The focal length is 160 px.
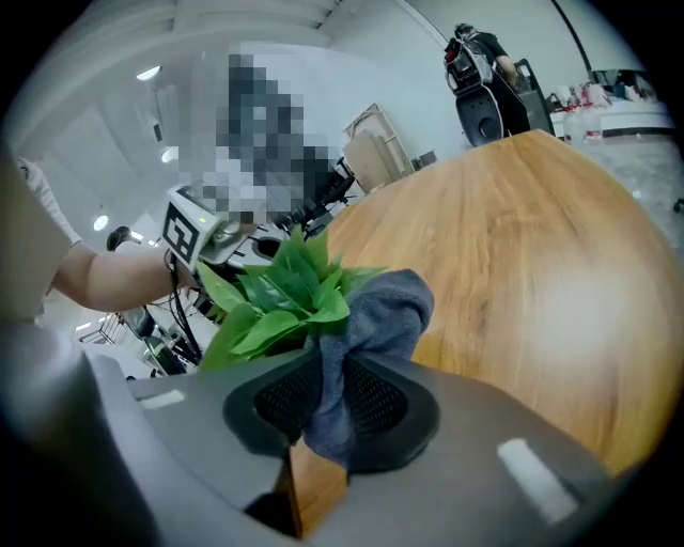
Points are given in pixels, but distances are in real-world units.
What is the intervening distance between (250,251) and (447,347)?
25.1 cm

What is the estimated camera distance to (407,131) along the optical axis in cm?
190.1

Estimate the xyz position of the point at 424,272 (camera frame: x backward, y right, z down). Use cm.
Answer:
(-23.0, 13.0, 0.3)

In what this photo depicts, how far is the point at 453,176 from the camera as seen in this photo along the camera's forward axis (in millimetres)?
364

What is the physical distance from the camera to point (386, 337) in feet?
0.29

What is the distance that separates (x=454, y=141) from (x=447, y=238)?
8.875ft

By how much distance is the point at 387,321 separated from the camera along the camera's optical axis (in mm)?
89

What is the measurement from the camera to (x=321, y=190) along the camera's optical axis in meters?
2.45

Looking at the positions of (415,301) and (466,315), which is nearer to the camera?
(415,301)

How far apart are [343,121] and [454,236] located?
3308 mm

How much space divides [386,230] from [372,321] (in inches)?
14.38

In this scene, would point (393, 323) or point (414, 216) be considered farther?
point (414, 216)

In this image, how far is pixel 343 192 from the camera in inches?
79.87

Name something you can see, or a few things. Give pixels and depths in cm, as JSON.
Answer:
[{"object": "grey cloth", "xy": [377, 313], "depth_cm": 9.0}]

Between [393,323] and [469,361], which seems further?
[469,361]

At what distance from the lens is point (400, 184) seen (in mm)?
620

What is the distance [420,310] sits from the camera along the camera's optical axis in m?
0.09

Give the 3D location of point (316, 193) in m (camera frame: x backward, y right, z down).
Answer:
(-2.503, -0.379, -1.269)
